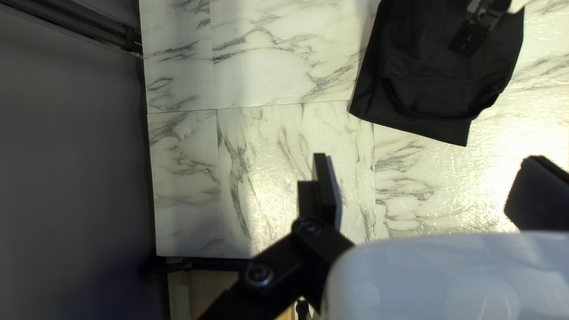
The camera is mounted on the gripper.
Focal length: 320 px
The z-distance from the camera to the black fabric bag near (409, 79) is 555 mm.
